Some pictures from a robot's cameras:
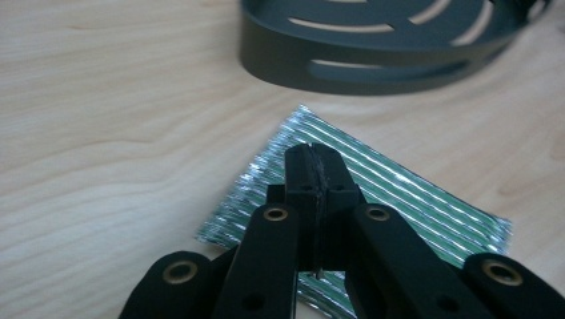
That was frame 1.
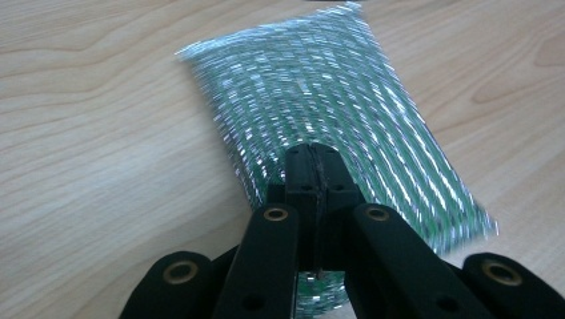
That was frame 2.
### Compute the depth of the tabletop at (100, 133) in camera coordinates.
That's 5.0 in.

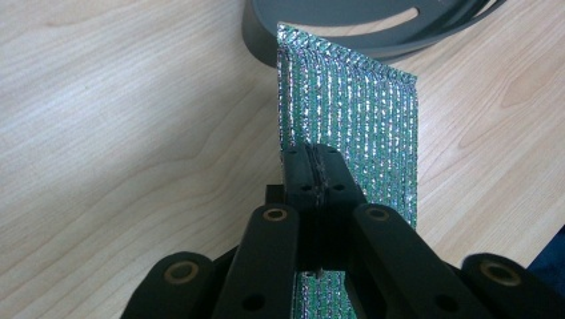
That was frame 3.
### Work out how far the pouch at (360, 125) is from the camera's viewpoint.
I'd say 6.0 in.

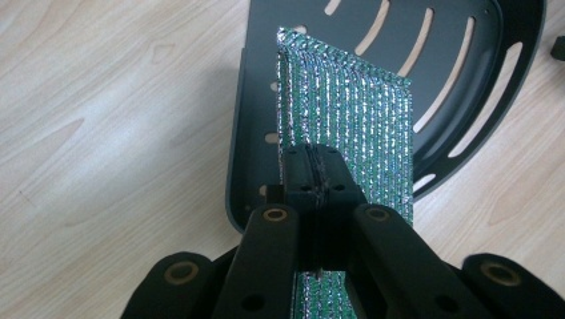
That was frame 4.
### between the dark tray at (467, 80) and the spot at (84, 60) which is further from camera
That's the dark tray at (467, 80).

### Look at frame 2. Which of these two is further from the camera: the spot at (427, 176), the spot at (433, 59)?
The spot at (433, 59) lies farther out.

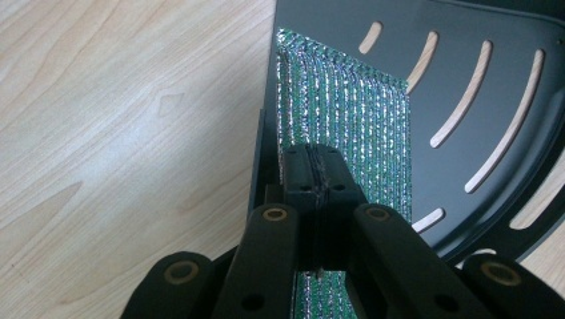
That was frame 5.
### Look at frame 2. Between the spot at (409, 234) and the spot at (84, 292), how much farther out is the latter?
Approximately 1.5 in.

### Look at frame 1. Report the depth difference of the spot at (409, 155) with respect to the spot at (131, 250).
It's 1.8 in farther away.

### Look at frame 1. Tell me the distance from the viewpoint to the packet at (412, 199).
That's 6.4 in.

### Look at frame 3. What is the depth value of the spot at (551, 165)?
About 10.1 in from the camera.

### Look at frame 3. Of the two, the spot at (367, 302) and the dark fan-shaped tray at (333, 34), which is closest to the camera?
The spot at (367, 302) is closest.

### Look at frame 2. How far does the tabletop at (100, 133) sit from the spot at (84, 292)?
2.5 in or so.

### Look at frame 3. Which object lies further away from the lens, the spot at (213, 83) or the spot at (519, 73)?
That's the spot at (519, 73).

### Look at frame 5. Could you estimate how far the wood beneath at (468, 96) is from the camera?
Somewhere near 7.9 in.

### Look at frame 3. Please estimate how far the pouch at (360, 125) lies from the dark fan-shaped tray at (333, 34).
3.7 in or so.

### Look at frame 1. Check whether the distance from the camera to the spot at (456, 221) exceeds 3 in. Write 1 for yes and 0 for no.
1

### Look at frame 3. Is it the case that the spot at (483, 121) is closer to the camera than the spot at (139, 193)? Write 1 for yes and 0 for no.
0

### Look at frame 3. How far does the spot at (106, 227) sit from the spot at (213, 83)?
I get 4.3 in.

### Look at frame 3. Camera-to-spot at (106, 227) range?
6.7 in or so.

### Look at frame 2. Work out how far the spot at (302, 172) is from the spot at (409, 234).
Just about 1.4 in.

